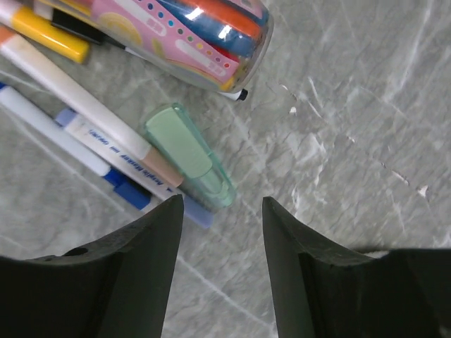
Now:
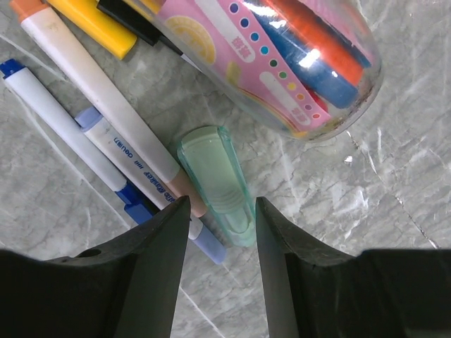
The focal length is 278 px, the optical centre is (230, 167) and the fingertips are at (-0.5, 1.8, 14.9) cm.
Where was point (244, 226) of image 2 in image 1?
[218, 186]
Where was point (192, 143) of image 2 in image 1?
[152, 119]
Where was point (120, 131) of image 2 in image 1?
[93, 122]
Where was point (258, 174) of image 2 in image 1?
[219, 139]
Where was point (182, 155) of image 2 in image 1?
[148, 133]
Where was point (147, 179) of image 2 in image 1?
[125, 160]
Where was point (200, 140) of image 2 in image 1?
[158, 115]
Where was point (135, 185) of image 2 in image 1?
[117, 168]
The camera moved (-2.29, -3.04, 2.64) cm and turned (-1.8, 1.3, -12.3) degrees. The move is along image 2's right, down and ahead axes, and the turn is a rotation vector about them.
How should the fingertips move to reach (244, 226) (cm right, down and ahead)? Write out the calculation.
Match in image 1: (218, 186)
Lens distortion: small
Without the rotation = (218, 186) rotated by (1.8, -1.3, 12.3) degrees = (209, 174)
Disparity in y = 174 − 226 = -52 px
Pixels from centre = 174 − 167 = 7 px
Depth = (focal length × move down − pixels from centre × move ahead) ÷ disparity = (278 × (-3.04) − 7 × 2.64) ÷ (-52) = (-845.12 − 18.48) ÷ (-52) = -863.6 ÷ (-52) = 16.6 cm
Right of the camera = (x − centre x) × depth ÷ focal length = (244 − 230) × 16.6 ÷ 278 = 0.8 cm
Down from the camera = (y − centre y) × depth ÷ focal length = (226 − 167) × 16.6 ÷ 278 = 3.5 cm
Offset = (right, down, depth) − fingertips = (0.8, 3.5, 16.6) − (-0.5, 1.8, 14.9) = (1.3, 1.7, 1.7) cm
If I closed now, would that point be between the fingertips? no
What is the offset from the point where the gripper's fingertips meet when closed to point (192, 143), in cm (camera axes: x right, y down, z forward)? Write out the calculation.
Match in image 1: (152, 119)
Lens distortion: small
Without the rotation = (152, 119) rotated by (1.8, -1.3, 12.3) degrees = (158, 93)
Disparity in y = 93 − 143 = -50 px
Pixels from centre = 93 − 167 = -74 px
Depth = (focal length × move down − pixels from centre × move ahead) ÷ disparity = (278 × (-3.04) − (-74) × 2.64) ÷ (-50) = (-845.12 − (-195.36)) ÷ (-50) = -649.76 ÷ (-50) = 13.0 cm
Right of the camera = (x − centre x) × depth ÷ focal length = (192 − 230) × 13.0 ÷ 278 = -1.8 cm
Down from the camera = (y − centre y) × depth ÷ focal length = (143 − 167) × 13.0 ÷ 278 = -1.1 cm
Offset = (right, down, depth) − fingertips = (-1.8, -1.1, 13.0) − (-0.5, 1.8, 14.9) = (-1.3, -2.9, -1.9) cm
If I closed now, would that point be between the fingertips? no
